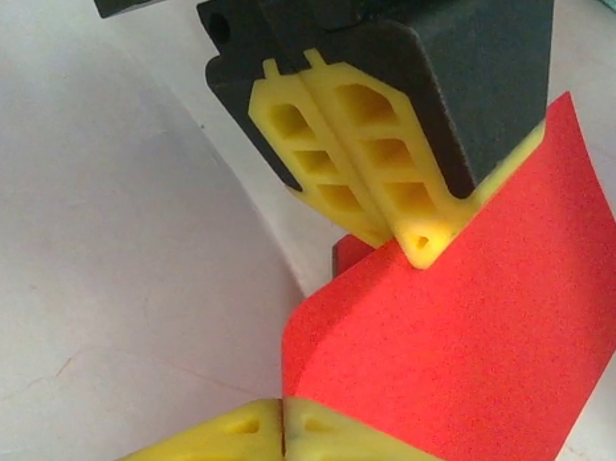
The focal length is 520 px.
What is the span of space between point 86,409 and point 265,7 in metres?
0.10

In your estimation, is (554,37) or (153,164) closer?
(153,164)

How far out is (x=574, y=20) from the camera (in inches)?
13.42

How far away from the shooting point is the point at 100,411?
12.1 cm

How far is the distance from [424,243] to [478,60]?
4.4cm

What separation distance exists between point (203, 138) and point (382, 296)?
80mm

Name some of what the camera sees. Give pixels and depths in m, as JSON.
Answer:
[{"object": "table", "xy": [13, 188], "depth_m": 0.136}]

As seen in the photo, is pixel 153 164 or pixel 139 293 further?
pixel 153 164

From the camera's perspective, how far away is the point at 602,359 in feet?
0.65

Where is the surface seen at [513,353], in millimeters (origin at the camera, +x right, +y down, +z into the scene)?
(66, 40, 171)

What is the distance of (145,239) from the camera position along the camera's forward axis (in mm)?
146

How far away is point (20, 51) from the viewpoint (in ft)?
0.51

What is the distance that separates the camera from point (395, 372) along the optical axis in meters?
0.14

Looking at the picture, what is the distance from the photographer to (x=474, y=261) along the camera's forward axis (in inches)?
6.59

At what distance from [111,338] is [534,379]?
13.4cm

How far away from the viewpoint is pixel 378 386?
0.440 feet

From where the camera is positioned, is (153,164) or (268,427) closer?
(268,427)

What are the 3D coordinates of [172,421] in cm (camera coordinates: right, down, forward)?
(-3.4, 4.8, 12.7)
